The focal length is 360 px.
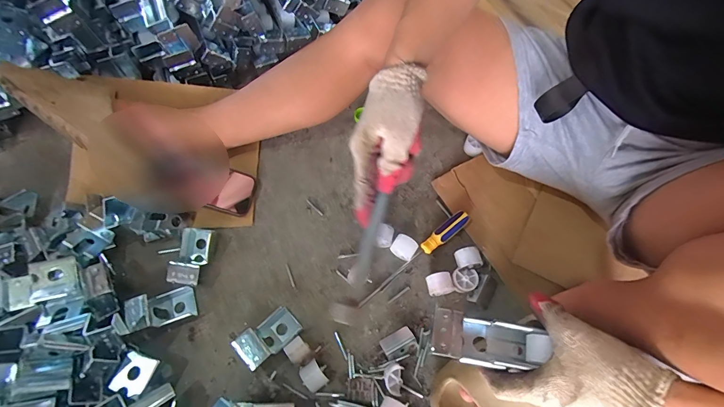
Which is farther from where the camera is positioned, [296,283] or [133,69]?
[133,69]

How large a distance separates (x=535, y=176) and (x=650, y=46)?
210 millimetres

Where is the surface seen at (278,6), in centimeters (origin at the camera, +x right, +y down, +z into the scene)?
(-15.4, -36.1, 66.9)

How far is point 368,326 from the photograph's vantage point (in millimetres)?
504

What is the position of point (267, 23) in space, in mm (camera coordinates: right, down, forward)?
(-169, -323, 654)

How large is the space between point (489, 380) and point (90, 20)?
0.79 meters

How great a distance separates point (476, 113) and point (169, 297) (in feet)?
1.70

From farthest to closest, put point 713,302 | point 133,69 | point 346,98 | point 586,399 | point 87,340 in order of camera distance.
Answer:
point 133,69 → point 346,98 → point 87,340 → point 586,399 → point 713,302

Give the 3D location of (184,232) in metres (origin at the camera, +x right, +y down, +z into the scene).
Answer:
(-0.269, 0.045, 0.554)

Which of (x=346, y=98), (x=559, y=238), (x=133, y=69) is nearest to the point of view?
(x=559, y=238)

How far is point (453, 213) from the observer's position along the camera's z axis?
0.58 metres

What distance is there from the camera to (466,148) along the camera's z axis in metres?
0.62

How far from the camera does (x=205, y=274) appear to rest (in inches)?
21.05

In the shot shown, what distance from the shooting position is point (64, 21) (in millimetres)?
561

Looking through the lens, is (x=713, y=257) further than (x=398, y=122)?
No

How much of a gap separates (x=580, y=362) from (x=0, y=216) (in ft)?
2.65

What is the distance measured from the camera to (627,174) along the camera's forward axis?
391 mm

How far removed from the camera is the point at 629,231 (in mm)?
380

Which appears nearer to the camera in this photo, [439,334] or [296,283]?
[439,334]

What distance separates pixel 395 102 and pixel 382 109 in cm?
1.5

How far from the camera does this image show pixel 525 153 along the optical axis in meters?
0.50

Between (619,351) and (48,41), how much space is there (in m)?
0.93

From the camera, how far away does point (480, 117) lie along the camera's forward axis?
0.54 meters
